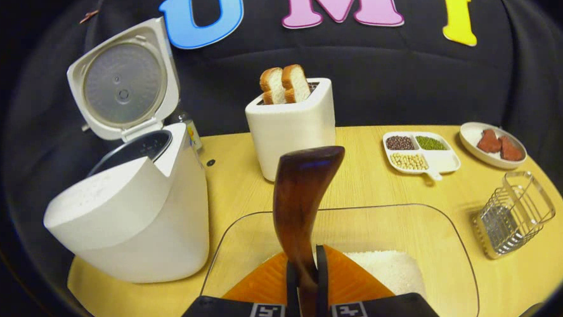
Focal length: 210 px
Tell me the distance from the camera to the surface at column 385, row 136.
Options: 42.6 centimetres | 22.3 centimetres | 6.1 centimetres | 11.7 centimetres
42.6 centimetres
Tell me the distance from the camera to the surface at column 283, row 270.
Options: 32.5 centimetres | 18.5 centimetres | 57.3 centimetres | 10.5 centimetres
10.5 centimetres
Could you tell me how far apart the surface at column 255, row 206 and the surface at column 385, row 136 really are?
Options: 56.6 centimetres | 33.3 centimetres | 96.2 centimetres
33.3 centimetres
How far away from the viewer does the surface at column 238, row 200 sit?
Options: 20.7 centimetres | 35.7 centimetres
35.7 centimetres
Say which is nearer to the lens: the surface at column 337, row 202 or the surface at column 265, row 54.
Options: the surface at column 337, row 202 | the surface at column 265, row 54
the surface at column 337, row 202
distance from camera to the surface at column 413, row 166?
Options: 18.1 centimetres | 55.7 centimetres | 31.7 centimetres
31.7 centimetres
